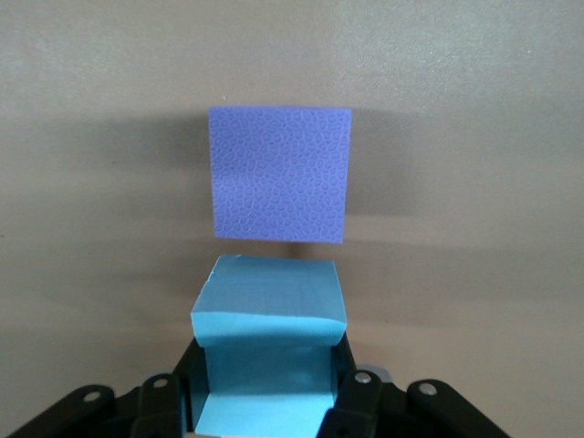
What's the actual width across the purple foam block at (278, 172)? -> Approximately 6.0cm.
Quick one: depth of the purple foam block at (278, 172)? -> Approximately 15.8cm.
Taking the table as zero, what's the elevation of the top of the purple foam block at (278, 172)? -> Approximately 6.1cm.
